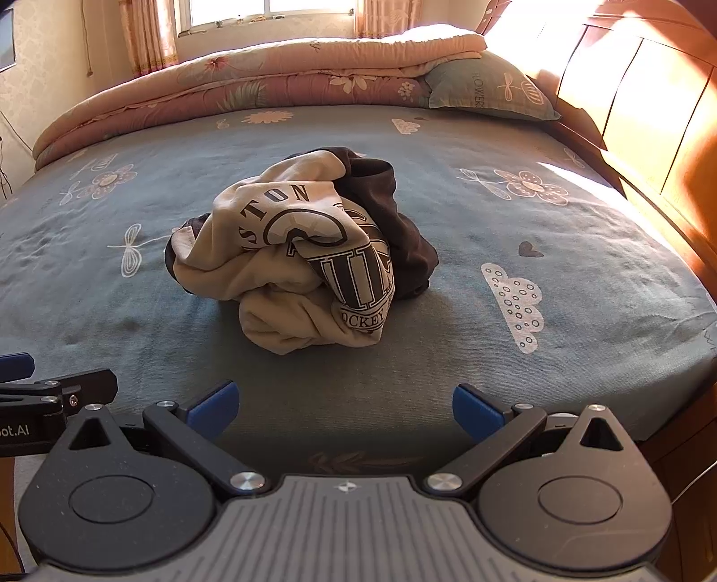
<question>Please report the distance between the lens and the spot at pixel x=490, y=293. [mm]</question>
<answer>approx. 361 mm</answer>
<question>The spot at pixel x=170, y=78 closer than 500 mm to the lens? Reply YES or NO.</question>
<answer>NO</answer>
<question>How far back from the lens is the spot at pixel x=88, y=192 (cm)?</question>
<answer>approx. 58.1 cm</answer>
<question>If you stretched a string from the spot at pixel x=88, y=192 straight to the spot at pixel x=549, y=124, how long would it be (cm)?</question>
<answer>approx. 135.3 cm</answer>
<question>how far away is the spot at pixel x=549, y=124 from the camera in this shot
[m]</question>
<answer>approx. 0.834 m</answer>
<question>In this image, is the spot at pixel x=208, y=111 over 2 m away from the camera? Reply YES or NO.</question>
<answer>NO</answer>
